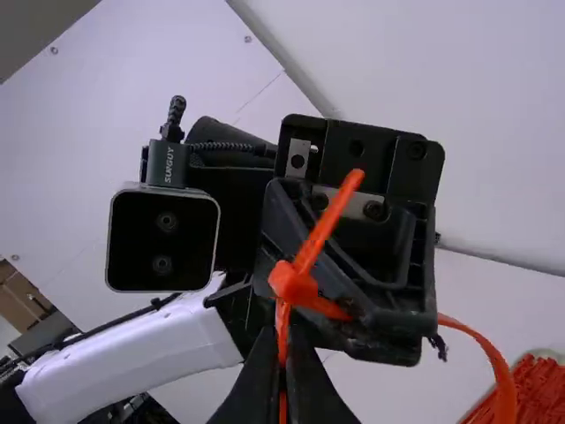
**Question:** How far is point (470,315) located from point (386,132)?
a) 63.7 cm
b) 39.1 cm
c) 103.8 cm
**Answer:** a)

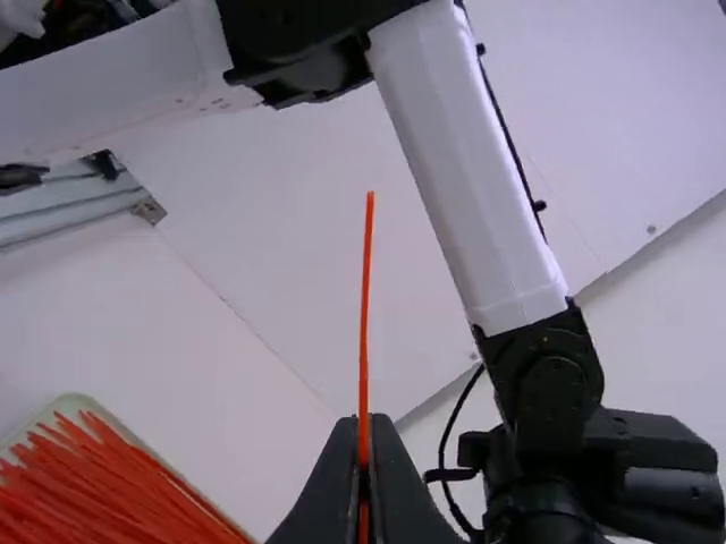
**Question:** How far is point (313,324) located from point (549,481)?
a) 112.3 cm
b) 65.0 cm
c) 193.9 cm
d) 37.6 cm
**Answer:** b)

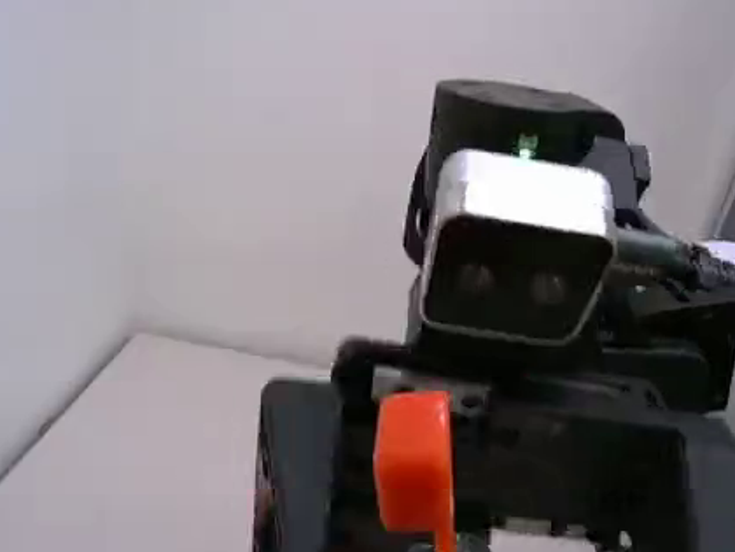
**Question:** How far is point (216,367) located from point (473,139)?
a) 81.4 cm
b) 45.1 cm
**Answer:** a)

